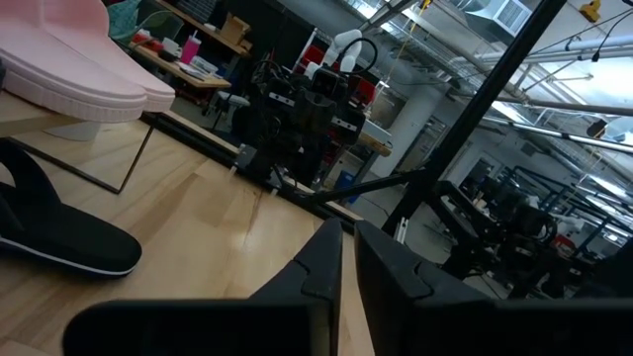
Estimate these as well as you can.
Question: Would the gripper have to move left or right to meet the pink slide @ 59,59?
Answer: left

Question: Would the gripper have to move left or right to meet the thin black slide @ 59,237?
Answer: left

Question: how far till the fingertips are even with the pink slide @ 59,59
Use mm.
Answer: 168 mm

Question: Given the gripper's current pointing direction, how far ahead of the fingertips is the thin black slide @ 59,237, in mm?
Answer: 156 mm

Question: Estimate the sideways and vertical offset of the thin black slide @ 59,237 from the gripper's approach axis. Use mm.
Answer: 246 mm to the left, 92 mm down

